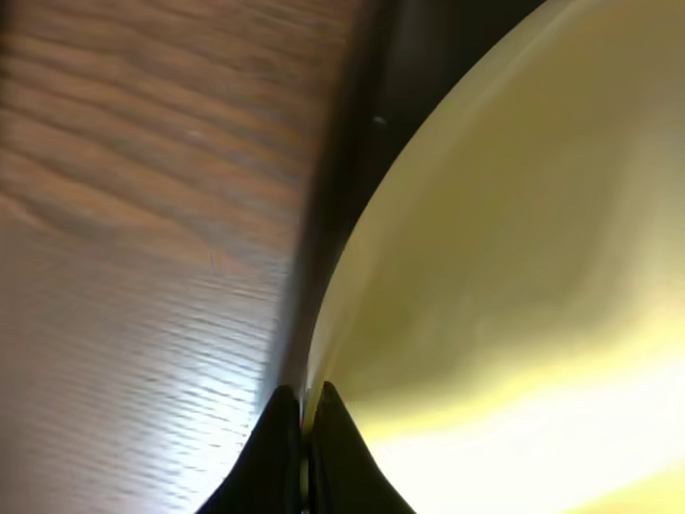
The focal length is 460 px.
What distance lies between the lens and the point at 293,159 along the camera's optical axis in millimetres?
169

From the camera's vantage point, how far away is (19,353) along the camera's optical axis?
0.173 m

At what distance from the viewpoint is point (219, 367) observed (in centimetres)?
17.4

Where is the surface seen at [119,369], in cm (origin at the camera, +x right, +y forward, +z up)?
(-8.8, 17.4, -4.4)

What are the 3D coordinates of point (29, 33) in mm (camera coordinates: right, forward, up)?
(-119, 164, 85)

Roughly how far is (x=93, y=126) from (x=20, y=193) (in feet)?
0.130

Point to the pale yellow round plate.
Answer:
[528, 257]

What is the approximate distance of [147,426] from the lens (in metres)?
0.176

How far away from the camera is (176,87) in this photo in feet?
0.547

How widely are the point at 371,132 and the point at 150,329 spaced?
0.112m

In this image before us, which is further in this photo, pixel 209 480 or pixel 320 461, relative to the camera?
pixel 209 480

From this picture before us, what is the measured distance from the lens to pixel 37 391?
0.174 meters

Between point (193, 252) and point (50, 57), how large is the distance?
92mm

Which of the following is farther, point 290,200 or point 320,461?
point 290,200

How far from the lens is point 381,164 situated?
17.0 centimetres

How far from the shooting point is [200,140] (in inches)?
6.63

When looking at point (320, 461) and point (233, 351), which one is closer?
point (320, 461)

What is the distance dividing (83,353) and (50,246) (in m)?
0.044
